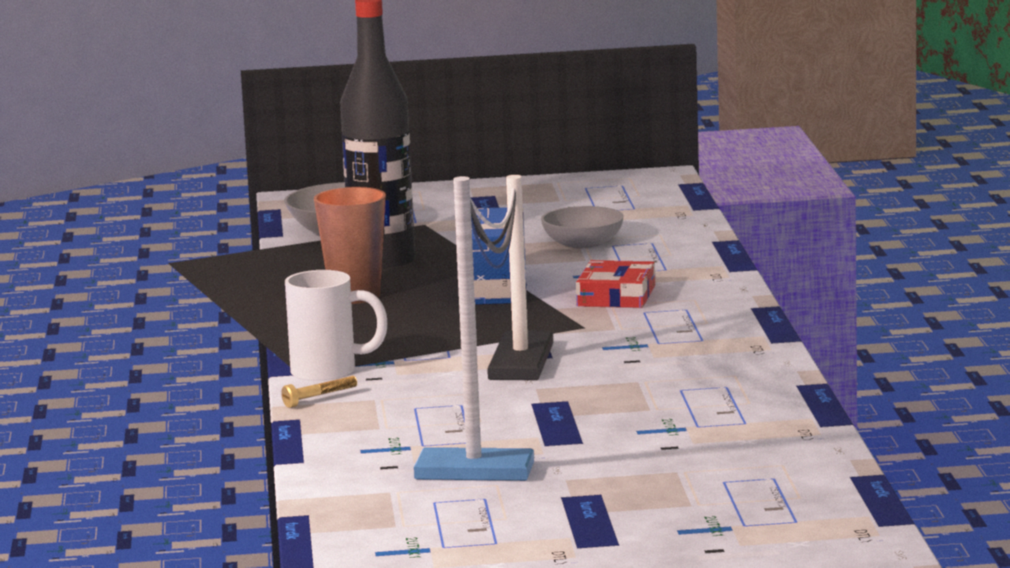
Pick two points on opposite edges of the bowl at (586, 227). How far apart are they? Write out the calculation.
True span ≈ 8.7 cm
Edges: (544, 227), (620, 227)
Span in the image = 620 - 544 = 76 px
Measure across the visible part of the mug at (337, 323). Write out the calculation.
True span ≈ 11.0 cm
Edges: (334, 270), (340, 376)
Span in the image = √((340 - 334)² + (376 - 270)²) = 106 px
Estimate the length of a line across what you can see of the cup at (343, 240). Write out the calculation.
True span ≈ 6.7 cm
Edges: (320, 239), (382, 243)
Span in the image = √((382 - 320)² + (243 - 239)²) = 62 px
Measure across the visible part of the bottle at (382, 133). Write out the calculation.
True span ≈ 7.5 cm
Edges: (341, 135), (408, 132)
Span in the image = √((408 - 341)² + (135 - 132)²) = 67 px
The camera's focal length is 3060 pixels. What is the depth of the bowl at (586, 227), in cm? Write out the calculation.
Depth = focal length · true span / span in the image = 3060 · 8.7 / 76 = 350.3 cm
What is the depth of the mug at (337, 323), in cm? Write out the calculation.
Depth = focal length · true span / span in the image = 3060 · 11.0 / 106 = 317.5 cm
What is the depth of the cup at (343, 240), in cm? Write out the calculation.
Depth = focal length · true span / span in the image = 3060 · 6.7 / 62 = 330.7 cm
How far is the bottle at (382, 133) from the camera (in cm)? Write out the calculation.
Depth = focal length · true span / span in the image = 3060 · 7.5 / 67 = 342.5 cm
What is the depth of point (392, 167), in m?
3.43
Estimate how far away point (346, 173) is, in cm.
345.0
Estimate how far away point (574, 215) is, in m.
3.56
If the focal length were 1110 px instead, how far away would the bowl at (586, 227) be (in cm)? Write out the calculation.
Depth = focal length · true span / span in the image = 1110 · 8.7 / 76 = 127.1 cm
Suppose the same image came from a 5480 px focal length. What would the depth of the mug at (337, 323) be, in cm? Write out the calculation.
Depth = focal length · true span / span in the image = 5480 · 11.0 / 106 = 568.7 cm
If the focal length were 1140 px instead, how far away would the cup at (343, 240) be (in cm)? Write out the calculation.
Depth = focal length · true span / span in the image = 1140 · 6.7 / 62 = 123.2 cm
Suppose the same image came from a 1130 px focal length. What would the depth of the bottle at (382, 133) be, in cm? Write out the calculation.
Depth = focal length · true span / span in the image = 1130 · 7.5 / 67 = 126.5 cm
